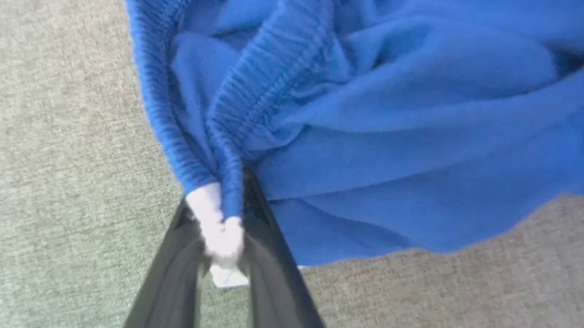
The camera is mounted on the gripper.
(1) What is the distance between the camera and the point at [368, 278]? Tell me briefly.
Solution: The depth of the point at [368, 278] is 11.7 centimetres.
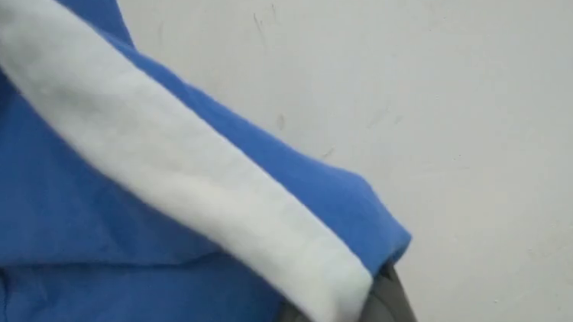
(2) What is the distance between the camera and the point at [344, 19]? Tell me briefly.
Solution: The depth of the point at [344, 19] is 35.6 centimetres.
